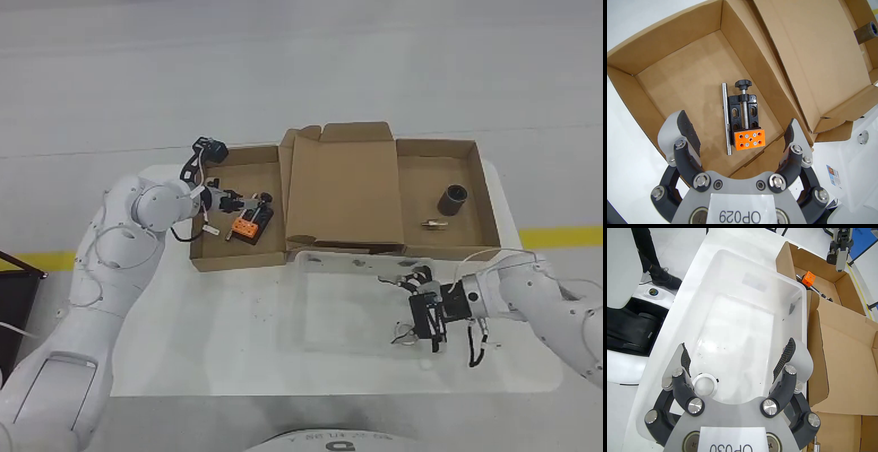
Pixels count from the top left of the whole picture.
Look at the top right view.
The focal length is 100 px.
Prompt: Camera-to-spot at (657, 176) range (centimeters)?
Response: 19.7 cm.

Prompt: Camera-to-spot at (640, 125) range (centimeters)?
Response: 13.2 cm.

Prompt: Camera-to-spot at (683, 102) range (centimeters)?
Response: 20.3 cm.

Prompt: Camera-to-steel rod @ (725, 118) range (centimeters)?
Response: 20.8 cm.

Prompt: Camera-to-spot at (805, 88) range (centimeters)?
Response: 20.0 cm.

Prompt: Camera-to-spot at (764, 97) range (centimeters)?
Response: 23.8 cm.

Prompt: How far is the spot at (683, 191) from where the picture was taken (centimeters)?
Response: 20.8 cm.

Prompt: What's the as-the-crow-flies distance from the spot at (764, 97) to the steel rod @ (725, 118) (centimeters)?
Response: 10.4 cm.

